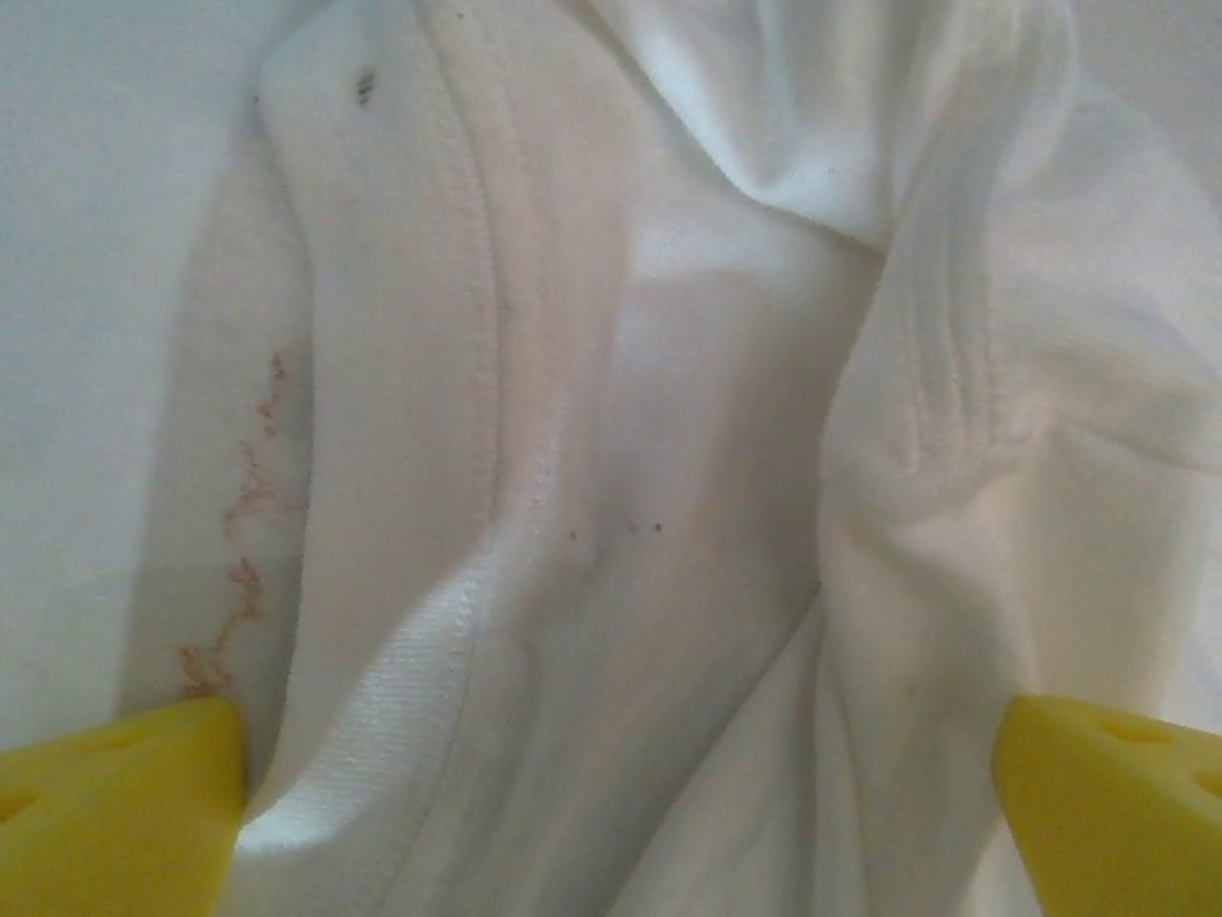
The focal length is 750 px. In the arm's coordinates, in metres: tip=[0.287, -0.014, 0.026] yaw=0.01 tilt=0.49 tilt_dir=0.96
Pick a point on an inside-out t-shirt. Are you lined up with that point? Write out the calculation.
Inside-out t-shirt: pixel (669, 383)
Going straight down, the gripper lands at: (616, 725)
Gap right in the picture ≈ 0.009 m
Gap up in the picture ≈ 0.044 m
Picture right, in the arm's axes = (cos(yaw), sin(yaw)) = (cos(0.01), sin(0.01)) = (1.000, 0.010)
Picture up, in the arm's axes = (-sin(yaw), cos(yaw)) = (-0.010, 1.000)
Move = gap right * picture right + gap up * picture up = 0.009 * (1.000, 0.010) + 0.044 * (-0.010, 1.000) = (0.009, 0.044) m
Goal = tip + move = (0.287, -0.014) + (0.009, 0.044) = (0.296, 0.030) m
Distance to move = sqrt(0.009^2 + 0.044^2) = 0.045 m
Lined up (within 0.02 m)? 0.045 >= 0.02, so no
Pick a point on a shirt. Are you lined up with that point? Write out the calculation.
Shirt: pixel (631, 478)
Going straight down, the gripper lands at: (616, 725)
Gap right in the picture ≈ 0.003 m
Gap up in the picture ≈ 0.031 m
Picture right, in the arm's axes = (cos(yaw), sin(yaw)) = (cos(0.01), sin(0.01)) = (1.000, 0.010)
Picture up, in the arm's axes = (-sin(yaw), cos(yaw)) = (-0.010, 1.000)
Move = gap right * picture right + gap up * picture up = 0.003 * (1.000, 0.010) + 0.031 * (-0.010, 1.000) = (0.003, 0.031) m
Goal = tip + move = (0.287, -0.014) + (0.003, 0.031) = (0.290, 0.017) m
Distance to move = sqrt(0.003^2 + 0.031^2) = 0.031 m
Lined up (within 0.02 m)? 0.031 >= 0.02, so no
